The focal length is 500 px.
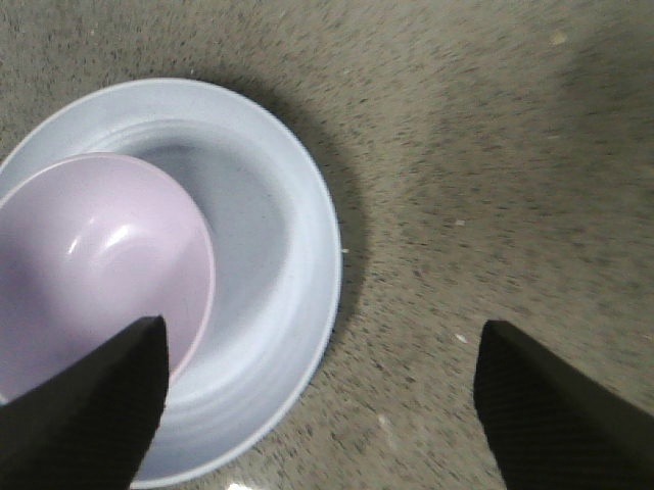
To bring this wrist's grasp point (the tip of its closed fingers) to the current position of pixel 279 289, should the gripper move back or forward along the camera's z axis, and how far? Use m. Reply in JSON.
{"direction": "forward", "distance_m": 0.167}

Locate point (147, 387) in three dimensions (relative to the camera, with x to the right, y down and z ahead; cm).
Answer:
(-3.8, 3.3, 10.6)

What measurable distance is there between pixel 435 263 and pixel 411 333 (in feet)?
0.135

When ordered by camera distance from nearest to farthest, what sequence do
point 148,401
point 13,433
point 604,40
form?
point 13,433 → point 148,401 → point 604,40

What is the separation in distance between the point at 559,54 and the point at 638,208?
100mm

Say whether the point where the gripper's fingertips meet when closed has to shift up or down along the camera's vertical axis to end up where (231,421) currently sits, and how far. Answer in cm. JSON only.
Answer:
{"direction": "down", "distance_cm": 7.2}

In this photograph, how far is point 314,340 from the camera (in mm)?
266

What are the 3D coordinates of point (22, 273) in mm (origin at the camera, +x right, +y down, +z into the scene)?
(-169, 25, 283)

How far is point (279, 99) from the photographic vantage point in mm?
320

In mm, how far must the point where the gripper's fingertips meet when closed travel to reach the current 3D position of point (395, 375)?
169

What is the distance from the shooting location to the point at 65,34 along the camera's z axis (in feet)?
1.176

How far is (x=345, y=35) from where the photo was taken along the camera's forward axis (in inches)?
12.72

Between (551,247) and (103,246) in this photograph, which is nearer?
(551,247)

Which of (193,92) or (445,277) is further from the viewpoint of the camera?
(193,92)

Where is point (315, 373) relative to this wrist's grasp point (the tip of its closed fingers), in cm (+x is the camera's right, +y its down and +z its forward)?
(-0.7, 5.1, 16.3)

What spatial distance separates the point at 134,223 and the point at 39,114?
11.8cm

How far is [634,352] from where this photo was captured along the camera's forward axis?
263 mm

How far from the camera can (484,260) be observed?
0.282 m

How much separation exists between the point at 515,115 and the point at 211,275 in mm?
195

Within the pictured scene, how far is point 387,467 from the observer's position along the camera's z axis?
0.881 feet

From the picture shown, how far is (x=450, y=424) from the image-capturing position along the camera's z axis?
0.268 meters

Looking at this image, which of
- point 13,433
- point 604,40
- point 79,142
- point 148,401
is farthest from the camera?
point 79,142

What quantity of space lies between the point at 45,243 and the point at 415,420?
0.757 feet

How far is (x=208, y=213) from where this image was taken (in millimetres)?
302

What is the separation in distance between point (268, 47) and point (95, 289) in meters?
0.185

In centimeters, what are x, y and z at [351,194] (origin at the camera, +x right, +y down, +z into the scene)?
(1.4, -2.0, 30.1)

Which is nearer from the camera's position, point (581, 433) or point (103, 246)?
point (581, 433)
